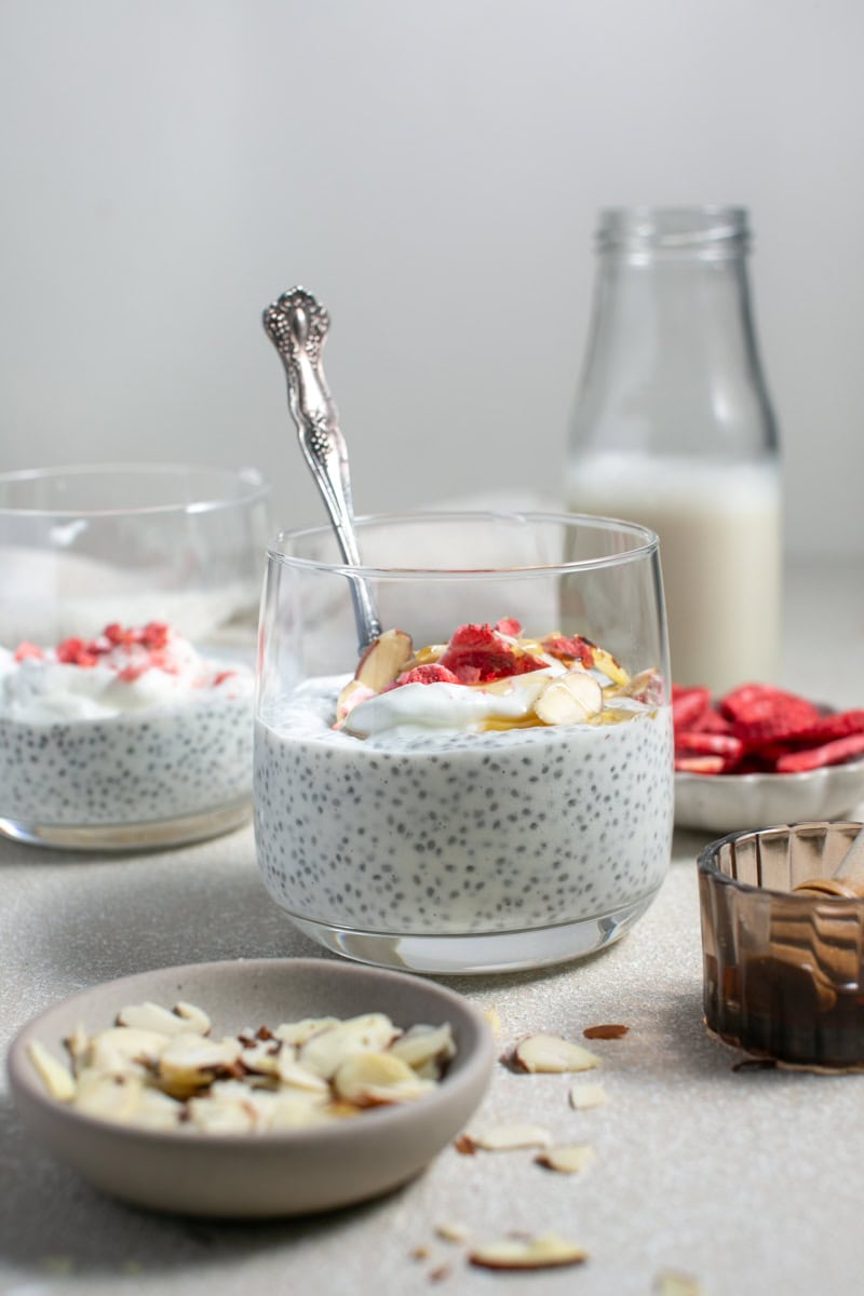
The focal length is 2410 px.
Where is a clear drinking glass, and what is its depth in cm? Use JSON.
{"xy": [463, 751], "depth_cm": 45.9}
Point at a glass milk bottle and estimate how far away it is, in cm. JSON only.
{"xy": [684, 433], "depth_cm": 68.7}
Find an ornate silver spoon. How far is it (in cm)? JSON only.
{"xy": [319, 429], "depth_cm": 52.7}
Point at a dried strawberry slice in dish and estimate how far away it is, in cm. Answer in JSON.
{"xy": [767, 714], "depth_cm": 58.1}
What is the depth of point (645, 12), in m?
0.933
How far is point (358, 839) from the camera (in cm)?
46.7
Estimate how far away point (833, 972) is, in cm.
43.7
